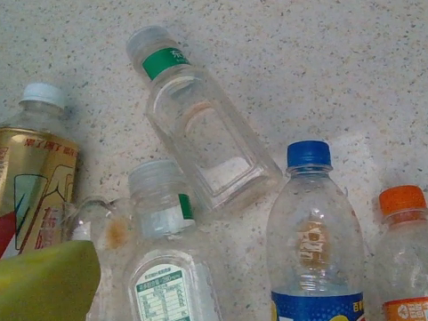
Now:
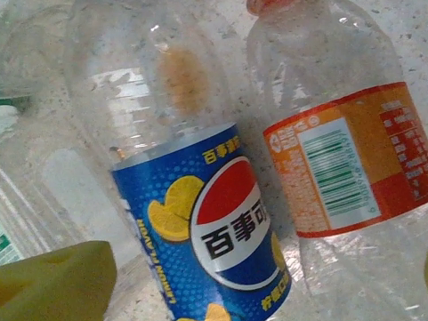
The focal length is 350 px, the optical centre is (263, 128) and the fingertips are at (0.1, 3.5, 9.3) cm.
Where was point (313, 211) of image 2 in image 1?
out of view
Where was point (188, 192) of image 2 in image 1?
out of view
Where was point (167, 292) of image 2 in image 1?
out of view
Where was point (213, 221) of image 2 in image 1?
out of view
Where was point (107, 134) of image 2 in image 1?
[287, 270]
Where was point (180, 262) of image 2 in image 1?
out of view
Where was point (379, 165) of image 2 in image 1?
out of view
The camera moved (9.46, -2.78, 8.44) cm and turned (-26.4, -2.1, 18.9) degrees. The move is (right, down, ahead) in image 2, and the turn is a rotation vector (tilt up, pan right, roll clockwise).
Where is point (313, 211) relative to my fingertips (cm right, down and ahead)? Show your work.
Match in image 1: out of view, so can't triangulate
Estimated depth ≈ 11.5 cm
Right of the camera = (x - centre x) × depth / focal length = (313 - 263) × 11.5 / 350 = 1.6 cm
Down from the camera = (y - centre y) × depth / focal length = (211 - 128) × 11.5 / 350 = 2.7 cm
From the fingertips = (right, down, depth) - fingertips = (1.6, 2.7, 11.5) - (0.1, 3.5, 9.3) = (1.5, -0.8, 2.2) cm
Between the fingers? no
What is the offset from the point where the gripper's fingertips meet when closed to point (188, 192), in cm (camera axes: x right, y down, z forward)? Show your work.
Match in image 1: out of view, so can't triangulate
Estimated depth ≈ 12.7 cm
Right of the camera = (x - centre x) × depth / focal length = (188 - 263) × 12.7 / 350 = -2.7 cm
Down from the camera = (y - centre y) × depth / focal length = (192 - 128) × 12.7 / 350 = 2.3 cm
From the fingertips = (right, down, depth) - fingertips = (-2.7, 2.3, 12.7) - (0.1, 3.5, 9.3) = (-2.8, -1.2, 3.4) cm
Between the fingers? no
